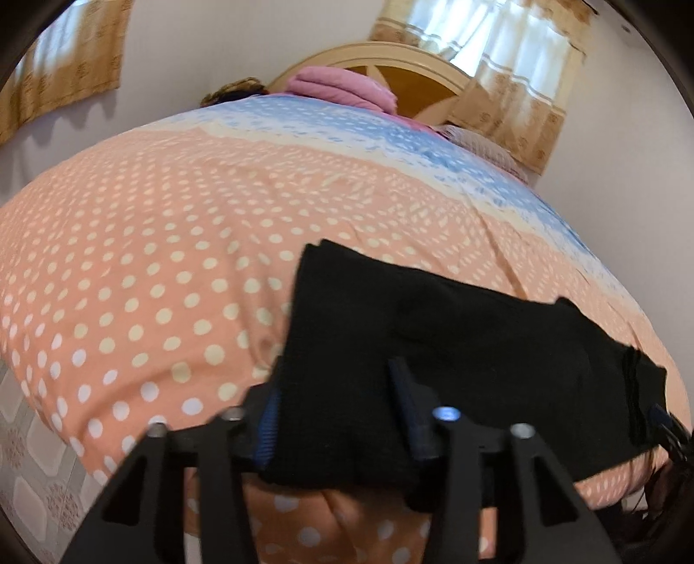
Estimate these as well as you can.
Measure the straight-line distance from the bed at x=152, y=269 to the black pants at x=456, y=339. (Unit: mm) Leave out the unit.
182
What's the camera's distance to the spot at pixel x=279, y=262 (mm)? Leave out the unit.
165
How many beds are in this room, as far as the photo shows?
Just one
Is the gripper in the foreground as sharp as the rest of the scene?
No, the gripper's fingers look blurry compared with the bed behind them.
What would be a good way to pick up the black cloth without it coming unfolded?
Pinch through all of its layers at a folded edge and lift it slowly so that it stays together.
